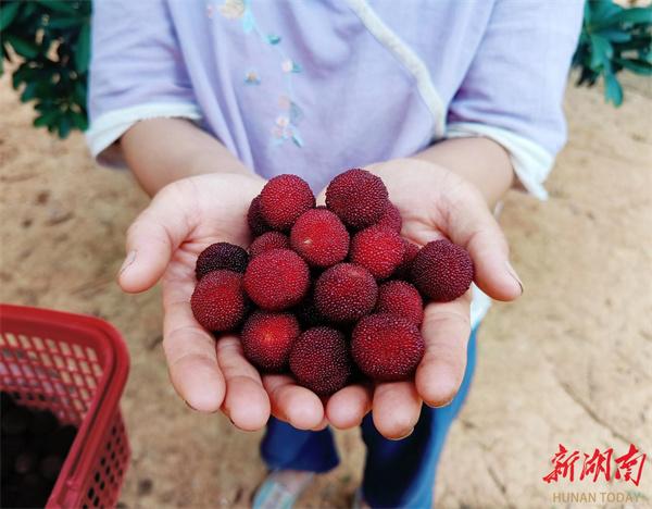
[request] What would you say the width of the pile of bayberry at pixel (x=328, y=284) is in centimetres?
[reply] about 13.6 centimeters
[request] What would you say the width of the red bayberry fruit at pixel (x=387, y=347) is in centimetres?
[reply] about 3.1 centimeters
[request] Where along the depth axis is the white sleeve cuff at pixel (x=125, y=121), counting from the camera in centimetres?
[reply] about 56.6 centimeters
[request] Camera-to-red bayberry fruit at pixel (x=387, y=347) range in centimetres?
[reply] about 42.7 centimeters
